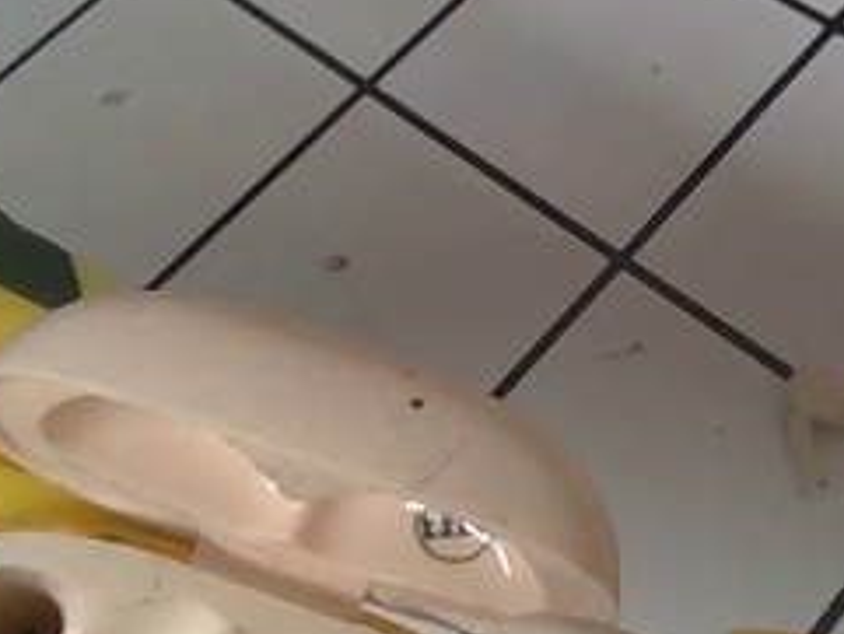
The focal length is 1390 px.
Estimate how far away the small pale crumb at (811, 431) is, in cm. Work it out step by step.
Physical span: about 2.8 cm
Opposite edges: (796, 478), (831, 372)
Span in pixels = sqrt((831 - 796)^2 + (478 - 372)^2) = 112 px
Distance = focal length * physical span / span in pixels = 1390 * 2.8 / 112 = 34.7 cm
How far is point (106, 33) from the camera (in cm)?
44.2
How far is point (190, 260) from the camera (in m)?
0.393
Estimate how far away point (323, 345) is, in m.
0.106
